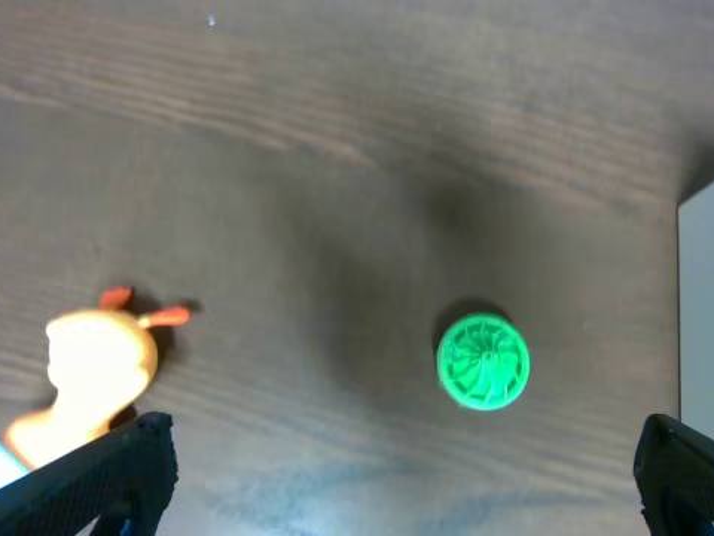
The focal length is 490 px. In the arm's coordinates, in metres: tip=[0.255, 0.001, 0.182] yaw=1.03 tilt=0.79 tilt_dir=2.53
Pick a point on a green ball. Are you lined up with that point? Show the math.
Green ball: pixel (482, 362)
Where the gripper would land if lowered straight down: (373, 438)
Gap right in the picture ≈ 0.059 m
Gap up in the picture ≈ 0.040 m
Picture right, in the arm's axes = (cos(yaw), sin(yaw)) = (cos(1.03), sin(1.03)) = (0.515, 0.857)
Picture up, in the arm's axes = (-sin(yaw), cos(yaw)) = (-0.857, 0.515)
Move = gap right · picture right + gap up · picture up = 0.059 · (0.515, 0.857) + 0.040 · (-0.857, 0.515) = (-0.004, 0.071) m
New position = tip + move = (0.255, 0.001) + (-0.004, 0.071) = (0.251, 0.072) m
Length of the move = √((-0.004)² + 0.071²) = 0.071 m
Lined up (within 0.02 m)? 0.071 ≥ 0.02, so no
